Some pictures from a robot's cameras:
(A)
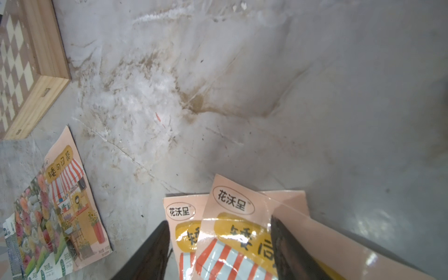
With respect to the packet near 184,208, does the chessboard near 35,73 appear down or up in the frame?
up

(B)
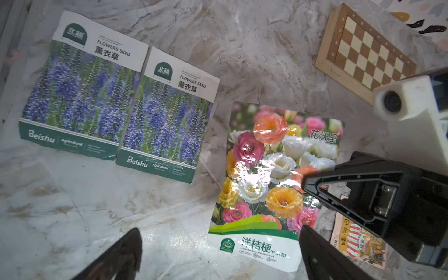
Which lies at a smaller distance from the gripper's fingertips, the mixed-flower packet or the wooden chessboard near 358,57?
the mixed-flower packet

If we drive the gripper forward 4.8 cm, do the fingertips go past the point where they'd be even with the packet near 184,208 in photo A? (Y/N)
Y

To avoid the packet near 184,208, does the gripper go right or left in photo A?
right

